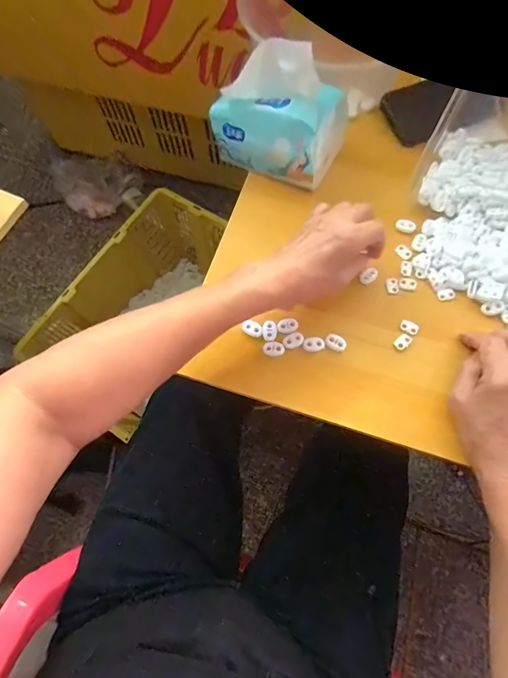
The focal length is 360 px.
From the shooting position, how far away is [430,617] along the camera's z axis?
0.744 m

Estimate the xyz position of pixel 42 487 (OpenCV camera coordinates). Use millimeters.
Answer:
(-148, 104, 254)

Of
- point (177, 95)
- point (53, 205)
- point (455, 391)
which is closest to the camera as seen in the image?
point (455, 391)

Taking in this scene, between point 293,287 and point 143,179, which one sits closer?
point 293,287

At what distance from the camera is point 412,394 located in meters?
0.392

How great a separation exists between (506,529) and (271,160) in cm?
44.0

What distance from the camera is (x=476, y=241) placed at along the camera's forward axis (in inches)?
16.00

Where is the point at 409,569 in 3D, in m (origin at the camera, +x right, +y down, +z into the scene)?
(0.340, 0.503, 0.795)

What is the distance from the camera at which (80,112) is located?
1239 millimetres

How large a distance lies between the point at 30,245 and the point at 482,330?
1104 mm

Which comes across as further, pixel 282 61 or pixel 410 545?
pixel 410 545

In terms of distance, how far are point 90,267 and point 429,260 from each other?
64.6cm

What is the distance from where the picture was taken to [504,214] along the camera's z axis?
0.415 meters

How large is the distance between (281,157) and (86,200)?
0.849 meters

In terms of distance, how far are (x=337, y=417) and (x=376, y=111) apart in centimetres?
40.6

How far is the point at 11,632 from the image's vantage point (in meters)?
0.350

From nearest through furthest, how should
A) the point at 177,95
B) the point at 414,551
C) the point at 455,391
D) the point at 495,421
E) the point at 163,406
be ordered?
the point at 495,421, the point at 455,391, the point at 163,406, the point at 414,551, the point at 177,95

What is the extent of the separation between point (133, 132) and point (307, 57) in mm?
804

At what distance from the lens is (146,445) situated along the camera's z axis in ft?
1.560

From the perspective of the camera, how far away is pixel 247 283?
31.7 cm

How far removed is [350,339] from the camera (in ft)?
1.380

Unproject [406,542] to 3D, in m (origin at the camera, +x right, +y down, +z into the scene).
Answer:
(0.343, 0.457, 0.820)

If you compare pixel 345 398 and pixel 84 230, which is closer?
pixel 345 398
